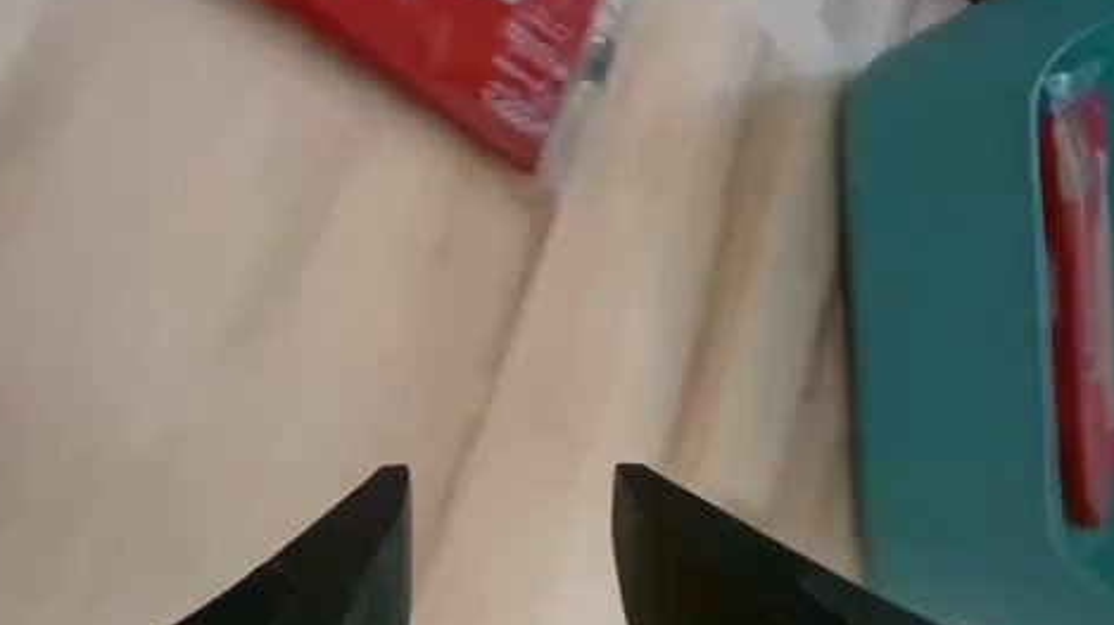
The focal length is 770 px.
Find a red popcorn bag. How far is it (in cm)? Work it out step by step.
Pixel: (1074, 129)
Edge pixels: (1069, 76), (1098, 526)
Apparent size = √((1098 - 1069)² + (526 - 76)²) = 451 px
Real size ≈ 17.1 cm
Distance = focal length · real size / apparent size = 770 · 17.1 / 451 = 29.2 cm
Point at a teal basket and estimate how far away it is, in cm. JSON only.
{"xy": [1041, 585], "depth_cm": 25.1}
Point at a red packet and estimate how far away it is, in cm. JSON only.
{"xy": [466, 8], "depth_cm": 20.2}
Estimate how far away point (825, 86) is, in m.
0.319
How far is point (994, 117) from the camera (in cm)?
26.4
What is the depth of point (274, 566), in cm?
7.4
